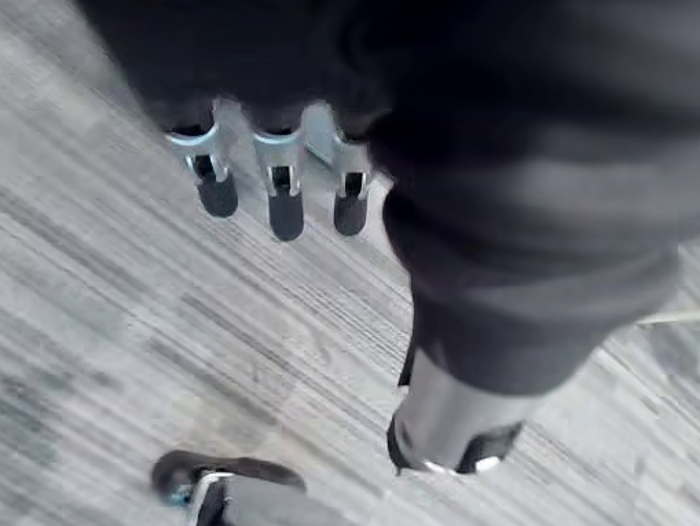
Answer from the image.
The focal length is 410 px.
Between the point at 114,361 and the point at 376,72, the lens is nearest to the point at 376,72.
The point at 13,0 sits 20.5 in from the camera.
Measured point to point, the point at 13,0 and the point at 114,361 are 18.6 in apart.
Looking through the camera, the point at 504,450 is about 7.3 in away.
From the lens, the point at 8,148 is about 19.5 in away.
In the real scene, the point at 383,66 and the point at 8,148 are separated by 24.0 in, point to point.
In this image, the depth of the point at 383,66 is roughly 2.5 in.
